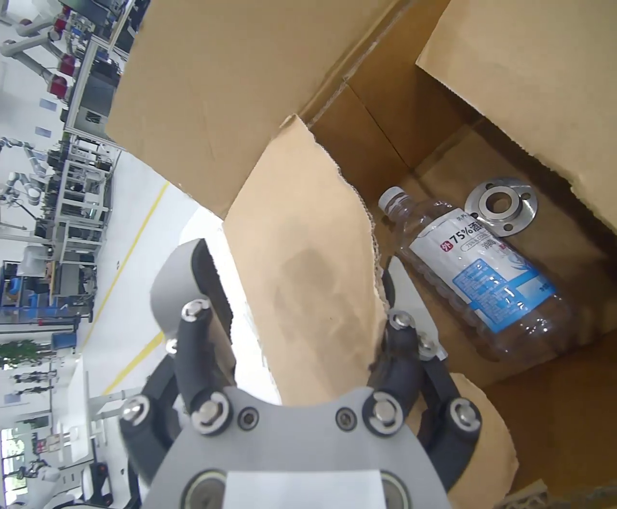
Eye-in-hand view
Note to self: check how much farther the point at (484, 131) is from the camera than the point at (485, 93).
Answer:
about 10.1 cm
How far does the point at (191, 125) lie from the point of view of this shot?
Answer:
about 18.7 cm
How far away does the point at (85, 409) sit from the point where this was shot?
Answer:
about 124.0 cm
So is the point at (483, 372) further from the camera than 30 cm, would you say?
Answer:
no
What's the as-the-crow-flies distance from the point at (191, 125) to the point at (483, 372)?
Answer:
about 34.0 cm
The point at (484, 131) to the point at (127, 297), how far?
Answer:
about 355.7 cm
